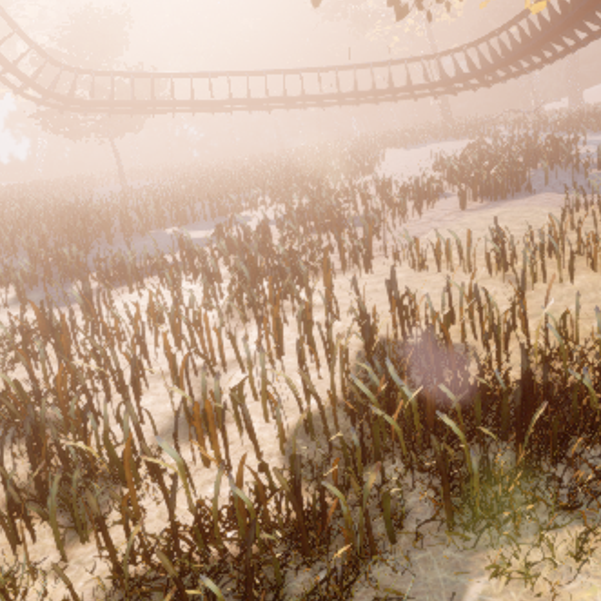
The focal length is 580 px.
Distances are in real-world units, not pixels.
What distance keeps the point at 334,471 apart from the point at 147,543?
211 cm

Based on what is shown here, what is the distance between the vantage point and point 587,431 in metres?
7.12

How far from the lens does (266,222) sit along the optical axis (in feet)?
57.7

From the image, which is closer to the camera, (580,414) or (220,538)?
(220,538)

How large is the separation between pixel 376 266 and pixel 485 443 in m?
8.70

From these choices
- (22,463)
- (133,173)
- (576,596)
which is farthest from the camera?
(133,173)

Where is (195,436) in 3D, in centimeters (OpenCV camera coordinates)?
(-145, 191, 887)

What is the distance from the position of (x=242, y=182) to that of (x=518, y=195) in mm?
17219

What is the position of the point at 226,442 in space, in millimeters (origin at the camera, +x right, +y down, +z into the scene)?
(-880, 1742, 7708)

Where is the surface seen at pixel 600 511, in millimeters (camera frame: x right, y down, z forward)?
(3032, 2101, 5726)

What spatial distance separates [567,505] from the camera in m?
6.12

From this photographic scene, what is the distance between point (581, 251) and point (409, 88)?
55.7 ft

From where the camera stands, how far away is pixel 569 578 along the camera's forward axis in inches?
215

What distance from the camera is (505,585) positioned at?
551cm

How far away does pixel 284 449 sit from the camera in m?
7.90

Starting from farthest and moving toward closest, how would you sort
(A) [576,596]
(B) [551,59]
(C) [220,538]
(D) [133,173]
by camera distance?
(D) [133,173] > (B) [551,59] > (C) [220,538] > (A) [576,596]

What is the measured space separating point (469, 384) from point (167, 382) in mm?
5387

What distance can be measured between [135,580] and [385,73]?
240ft

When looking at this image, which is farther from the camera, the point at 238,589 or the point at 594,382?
the point at 594,382

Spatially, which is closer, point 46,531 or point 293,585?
point 293,585

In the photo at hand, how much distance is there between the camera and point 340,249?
1488 centimetres

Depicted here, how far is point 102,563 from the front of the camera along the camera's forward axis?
6787 millimetres

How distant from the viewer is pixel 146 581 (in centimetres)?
629
